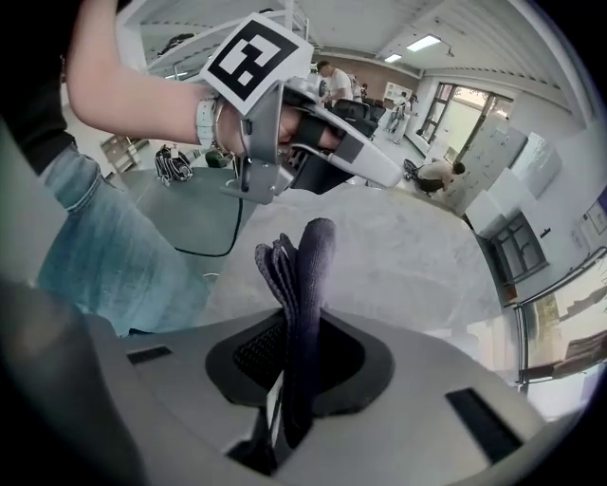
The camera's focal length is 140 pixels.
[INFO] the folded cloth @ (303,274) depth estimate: 87 mm
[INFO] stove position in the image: no stove in this image
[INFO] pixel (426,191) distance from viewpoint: 2161 mm
